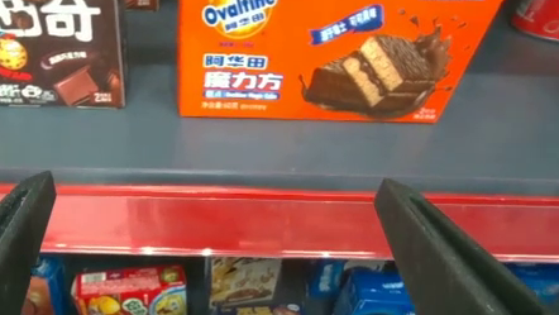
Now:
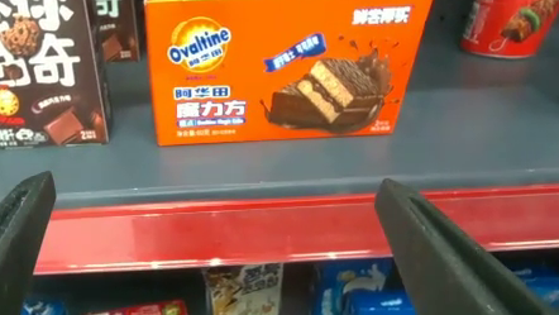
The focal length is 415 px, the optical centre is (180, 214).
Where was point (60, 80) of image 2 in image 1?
[75, 33]
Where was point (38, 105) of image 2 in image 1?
[49, 60]
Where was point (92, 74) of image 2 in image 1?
[113, 29]
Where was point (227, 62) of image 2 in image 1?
[268, 29]
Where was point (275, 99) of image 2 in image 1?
[315, 75]
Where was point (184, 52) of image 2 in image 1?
[221, 14]
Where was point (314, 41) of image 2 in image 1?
[371, 13]
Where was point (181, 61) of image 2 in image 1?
[216, 24]
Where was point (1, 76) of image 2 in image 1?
[8, 24]
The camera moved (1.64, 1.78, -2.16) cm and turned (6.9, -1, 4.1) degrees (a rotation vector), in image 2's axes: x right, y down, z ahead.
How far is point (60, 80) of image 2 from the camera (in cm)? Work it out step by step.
Same point in image 1: (75, 33)
Lens distortion: small
Without the rotation = (75, 33) rotated by (-6.9, 1, -4.1) degrees = (77, 98)
Parallax in y = 98 - 80 = 18 px
Pixels from centre = 98 - 214 = -116 px
Depth = (focal length · move down - pixels from centre · move ahead) / parallax = (415 · 1.78 - (-116) · (-2.16)) / 18 = (738.7 - 250.56) / 18 = 488.14 / 18 = 27.1 cm
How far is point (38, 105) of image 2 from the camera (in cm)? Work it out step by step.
Same point in image 1: (49, 60)
Lens distortion: small
Without the rotation = (49, 60) rotated by (-6.9, 1, -4.1) degrees = (53, 124)
Parallax in y = 124 - 105 = 19 px
Pixels from centre = 124 - 214 = -90 px
Depth = (focal length · move down - pixels from centre · move ahead) / parallax = (415 · 1.78 - (-90) · (-2.16)) / 19 = (738.7 - 194.4) / 19 = 544.3 / 19 = 28.6 cm
